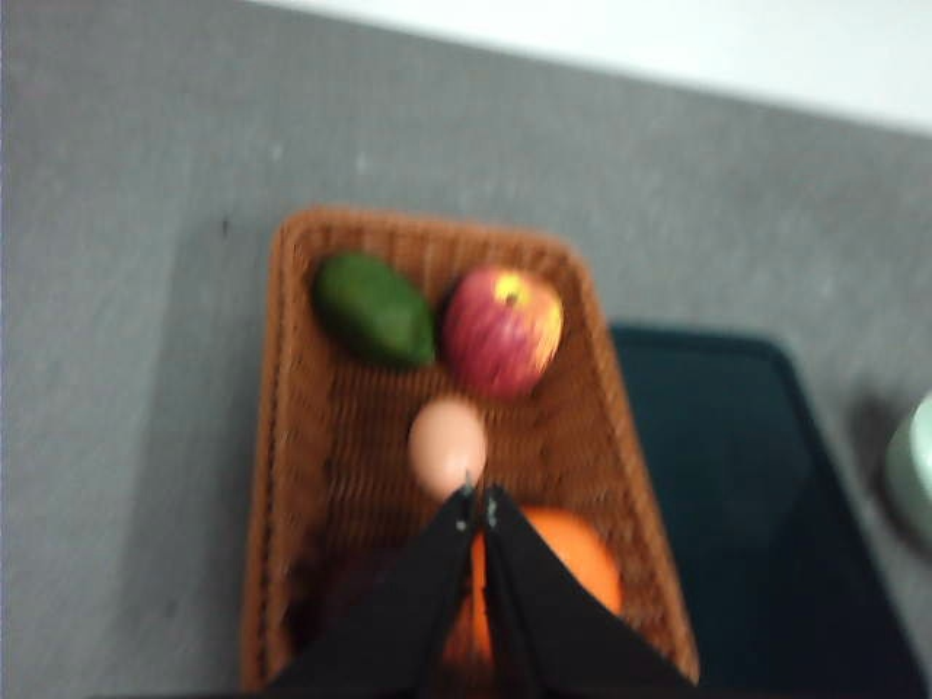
With y pointing up, when moving the mouse from the red apple to the orange located at 568,535, is the vertical offset negative or positive?
negative
Suppose a haze effect is added that grows stronger toward the top of the picture; which of the orange located at 568,535 or the red apple looks hazier?
the red apple
